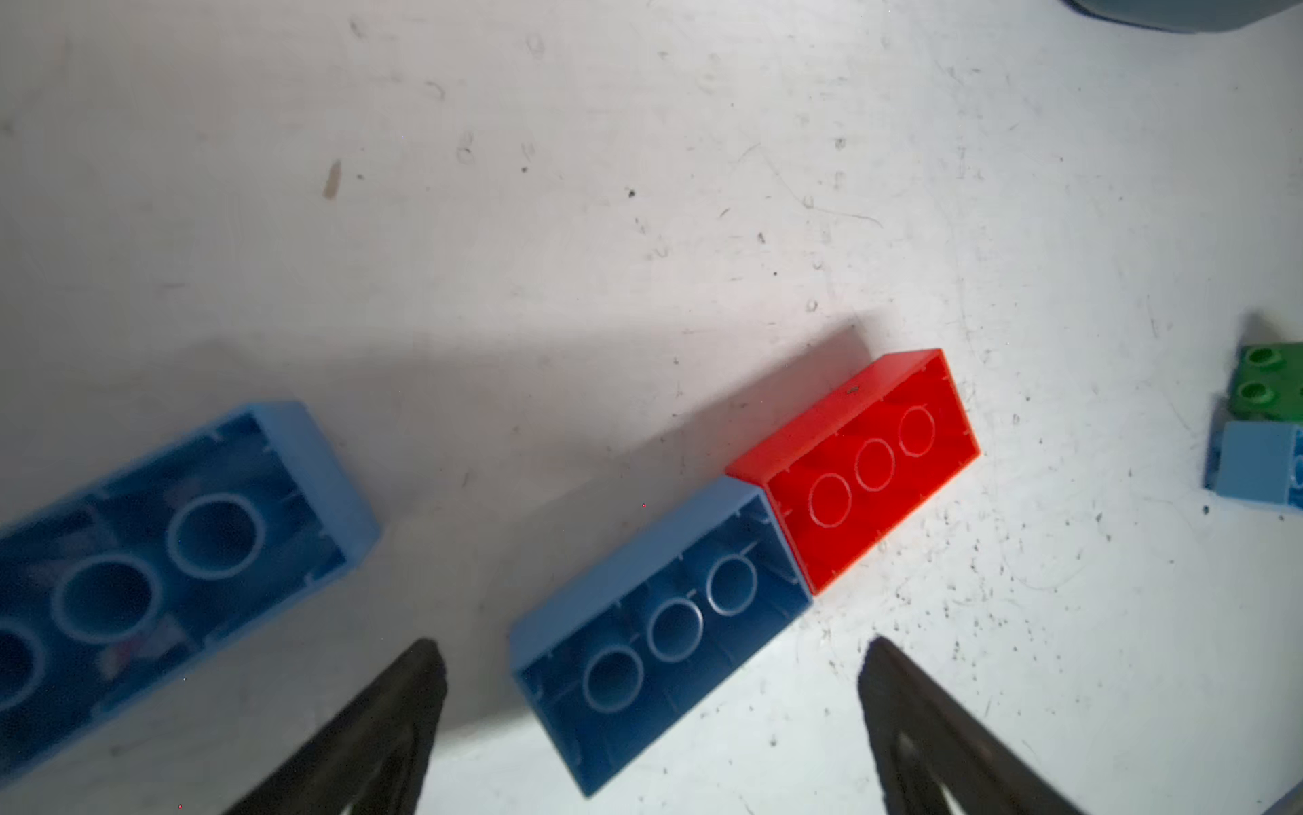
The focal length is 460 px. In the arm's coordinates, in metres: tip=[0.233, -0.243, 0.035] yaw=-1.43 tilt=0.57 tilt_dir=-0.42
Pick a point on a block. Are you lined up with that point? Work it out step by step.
Block: at (649, 629)
Going straight down, the gripper lands at: (639, 652)
Gap right in the image ≈ 0.002 m
Gap up in the image ≈ 0.005 m
Image right, in the arm's axes = (cos(yaw), sin(yaw)) = (cos(-1.43), sin(-1.43)) = (0.140, -0.990)
Image up, in the arm's axes = (-sin(yaw), cos(yaw)) = (0.990, 0.140)
Move = gap right · image right + gap up · image up = 0.002 · (0.140, -0.990) + 0.005 · (0.990, 0.140) = (0.005, -0.001) m
Target = tip + move = (0.233, -0.243) + (0.005, -0.001) = (0.238, -0.244) m
Length of the move = √(0.005² + (-0.001)²) = 0.005 m
Lined up (within 0.02 m)? 0.005 < 0.02, so yes
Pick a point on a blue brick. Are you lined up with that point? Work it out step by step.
Blue brick: at (174, 553)
Going straight down, the gripper lands at: (639, 652)
Gap right in the image ≈ -0.078 m
Gap up in the image ≈ 0.027 m
Image right, in the arm's axes = (cos(yaw), sin(yaw)) = (cos(-1.43), sin(-1.43)) = (0.140, -0.990)
Image up, in the arm's axes = (-sin(yaw), cos(yaw)) = (0.990, 0.140)
Move = gap right · image right + gap up · image up = -0.078 · (0.140, -0.990) + 0.027 · (0.990, 0.140) = (0.016, 0.081) m
Target = tip + move = (0.233, -0.243) + (0.016, 0.081) = (0.249, -0.162) m
Length of the move = √(0.016² + 0.081²) = 0.083 m
Lined up (within 0.02 m)? 0.083 ≥ 0.02, so no
